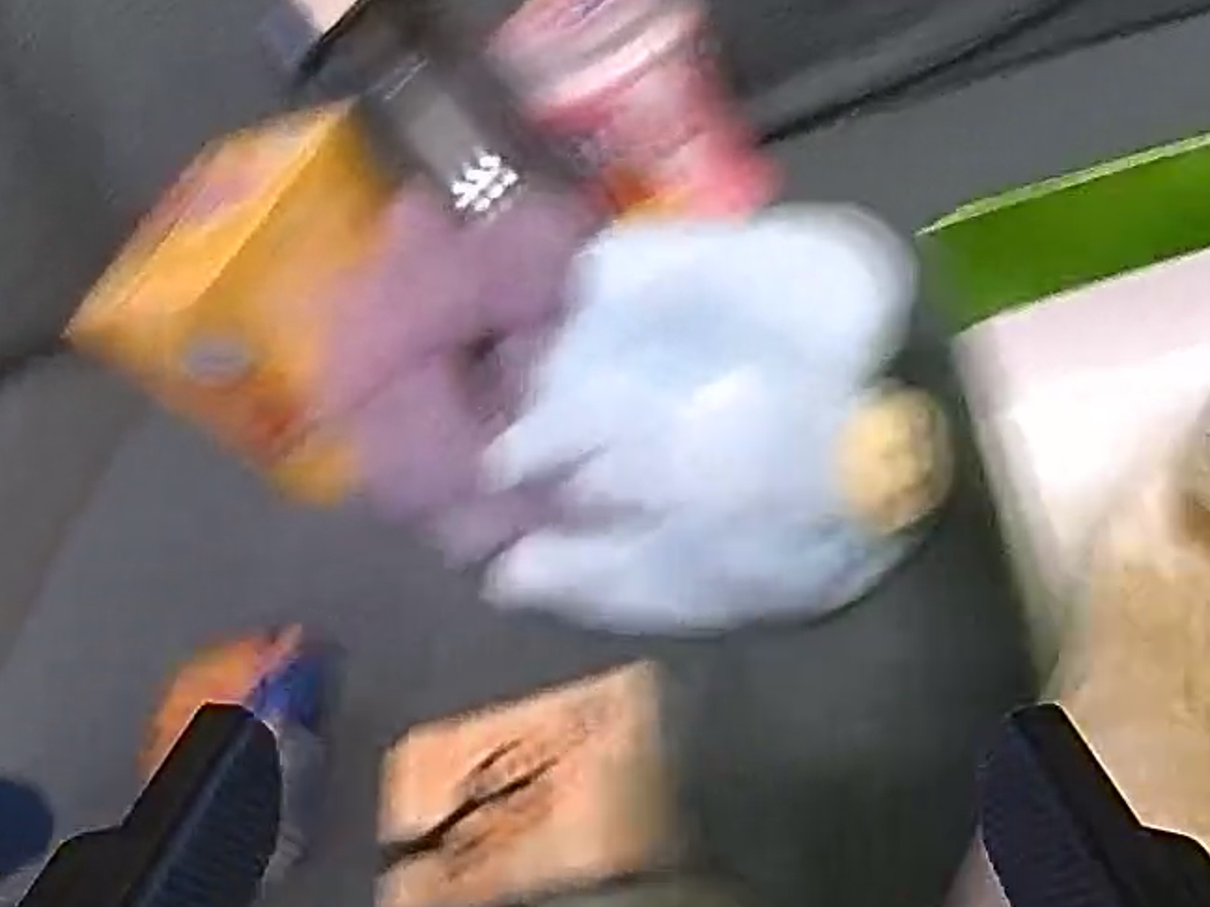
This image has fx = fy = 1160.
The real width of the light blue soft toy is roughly 104 mm.
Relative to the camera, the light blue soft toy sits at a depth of 271 mm.
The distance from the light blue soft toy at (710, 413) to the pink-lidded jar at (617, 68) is 157 mm.
